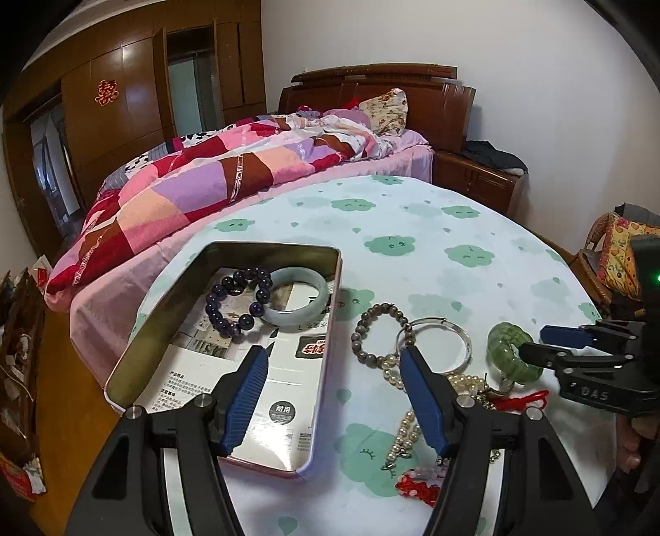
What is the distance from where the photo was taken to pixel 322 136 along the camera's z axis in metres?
1.104

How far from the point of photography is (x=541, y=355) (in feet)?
0.461

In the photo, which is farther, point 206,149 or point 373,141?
point 373,141

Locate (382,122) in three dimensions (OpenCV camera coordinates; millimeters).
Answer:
(306, -1002, 1320)

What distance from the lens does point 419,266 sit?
28.2cm

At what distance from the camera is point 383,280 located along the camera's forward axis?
0.266 meters

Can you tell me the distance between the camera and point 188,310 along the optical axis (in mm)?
226

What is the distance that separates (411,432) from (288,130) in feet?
4.830

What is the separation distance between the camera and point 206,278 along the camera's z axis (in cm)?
25.4

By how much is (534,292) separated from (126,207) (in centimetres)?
104.1

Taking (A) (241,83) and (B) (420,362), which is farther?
(A) (241,83)

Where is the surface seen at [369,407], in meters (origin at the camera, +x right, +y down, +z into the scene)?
(0.027, 0.088, 0.165)

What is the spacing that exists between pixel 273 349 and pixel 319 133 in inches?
49.49

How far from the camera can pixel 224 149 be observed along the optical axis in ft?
3.032

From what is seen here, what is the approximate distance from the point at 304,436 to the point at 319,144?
1.166 m

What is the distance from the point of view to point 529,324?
0.671 ft

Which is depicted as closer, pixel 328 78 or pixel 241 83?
pixel 328 78
